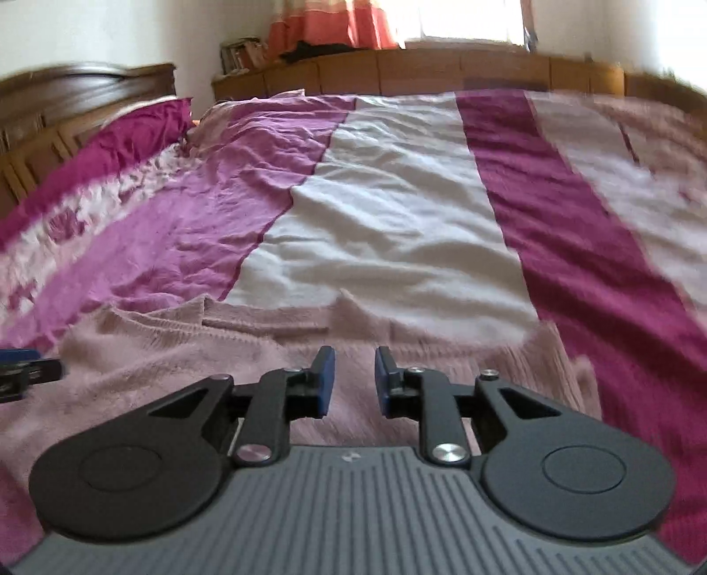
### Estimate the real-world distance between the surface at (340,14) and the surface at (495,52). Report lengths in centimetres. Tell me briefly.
The distance is about 110.5cm.

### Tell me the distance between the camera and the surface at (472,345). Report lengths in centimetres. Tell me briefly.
Depth: 21.7cm.

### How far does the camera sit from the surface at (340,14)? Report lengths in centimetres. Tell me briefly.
Close to 181.2cm.

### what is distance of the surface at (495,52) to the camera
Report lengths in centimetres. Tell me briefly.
164.8cm.

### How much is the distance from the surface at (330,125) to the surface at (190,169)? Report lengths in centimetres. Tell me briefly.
Just about 41.6cm.

